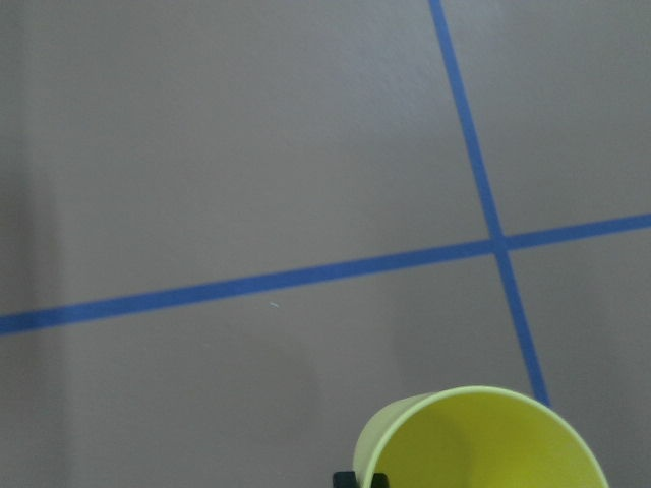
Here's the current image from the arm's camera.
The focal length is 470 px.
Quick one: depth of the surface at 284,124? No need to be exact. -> ~30 cm
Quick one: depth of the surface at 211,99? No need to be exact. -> ~29 cm
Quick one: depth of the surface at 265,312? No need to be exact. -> ~27 cm
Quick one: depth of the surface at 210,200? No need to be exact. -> ~28 cm
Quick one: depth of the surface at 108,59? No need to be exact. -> ~29 cm
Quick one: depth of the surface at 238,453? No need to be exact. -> ~26 cm
